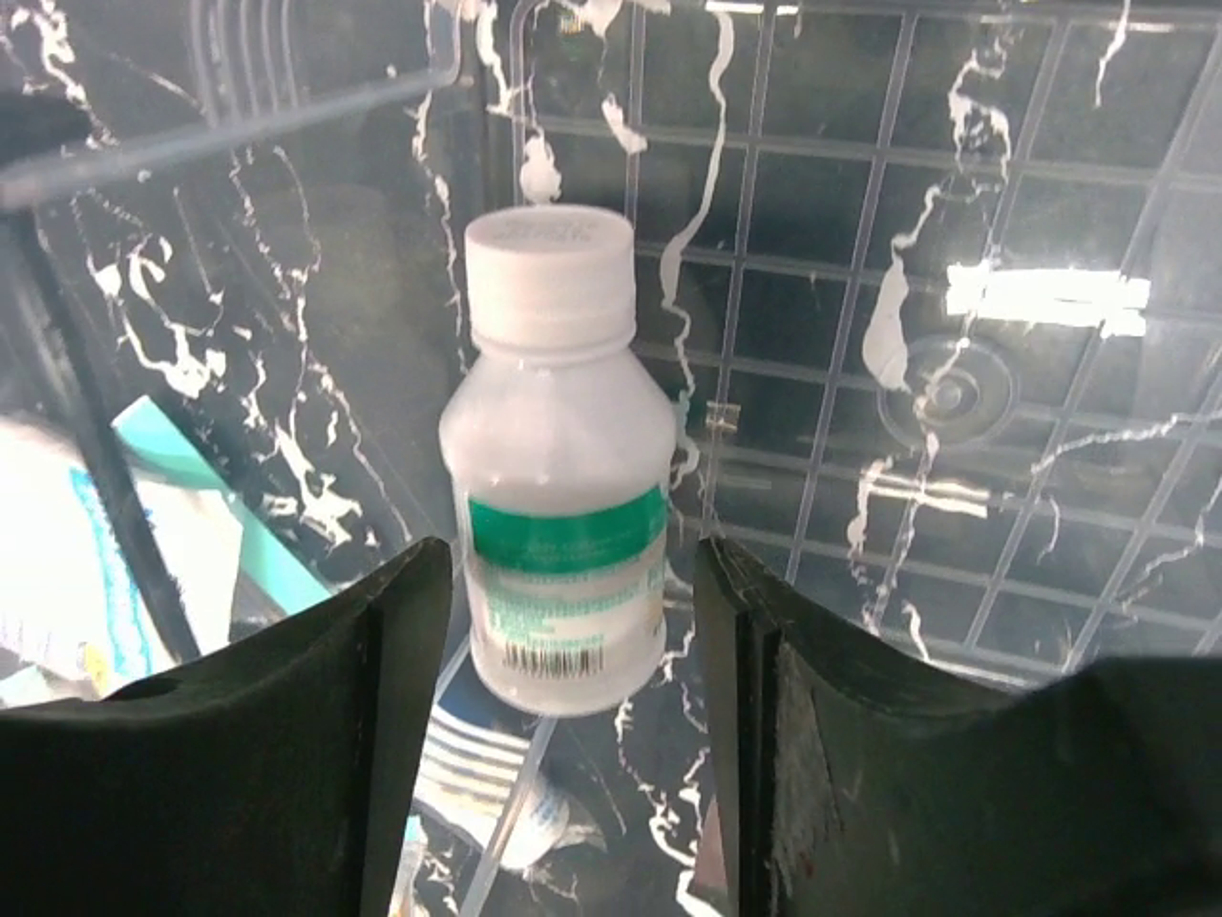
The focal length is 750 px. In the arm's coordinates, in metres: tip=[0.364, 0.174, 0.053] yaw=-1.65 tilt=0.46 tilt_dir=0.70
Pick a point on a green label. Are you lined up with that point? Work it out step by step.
Green label: at (569, 537)
Going straight down, the gripper lands at: (571, 550)
Gap right in the image ≈ 0.005 m
Gap up in the image ≈ 0.014 m
Image right, in the arm's axes = (cos(yaw), sin(yaw)) = (cos(-1.65), sin(-1.65)) = (-0.079, -0.997)
Image up, in the arm's axes = (-sin(yaw), cos(yaw)) = (0.997, -0.079)
Move = gap right · image right + gap up · image up = 0.005 · (-0.079, -0.997) + 0.014 · (0.997, -0.079) = (0.014, -0.006) m
Target = tip + move = (0.364, 0.174) + (0.014, -0.006) = (0.378, 0.168) m
Distance to move = √(0.014² + (-0.006)²) = 0.015 m
Lined up (within 0.02 m)? 0.015 < 0.02, so yes
